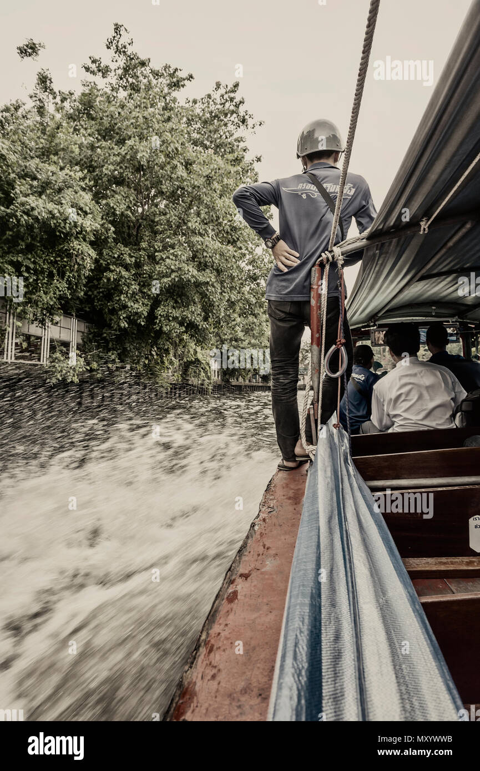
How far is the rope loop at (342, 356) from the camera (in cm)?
195.0
